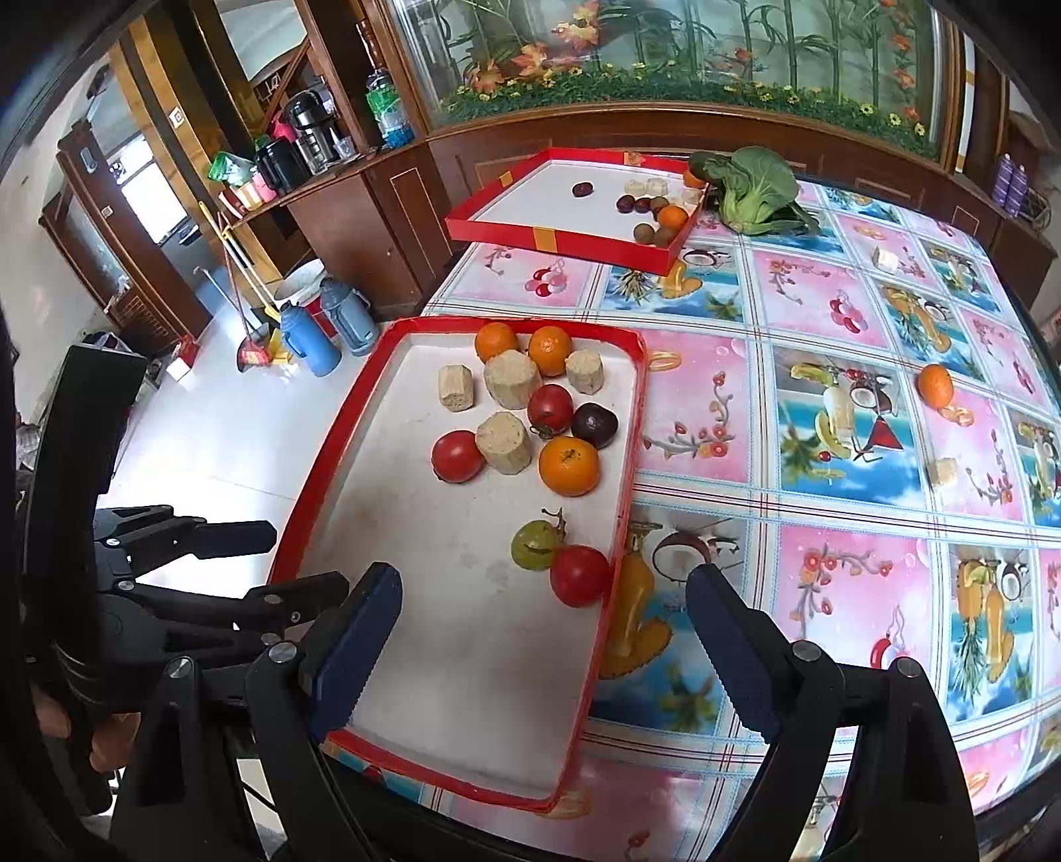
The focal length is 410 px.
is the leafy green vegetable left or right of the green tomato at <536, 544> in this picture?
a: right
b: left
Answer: a
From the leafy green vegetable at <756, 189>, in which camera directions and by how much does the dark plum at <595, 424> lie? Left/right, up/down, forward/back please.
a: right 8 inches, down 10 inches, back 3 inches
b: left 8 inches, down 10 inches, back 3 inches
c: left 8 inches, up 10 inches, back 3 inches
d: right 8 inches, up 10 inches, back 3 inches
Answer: b
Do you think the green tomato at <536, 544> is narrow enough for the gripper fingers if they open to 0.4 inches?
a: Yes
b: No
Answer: b
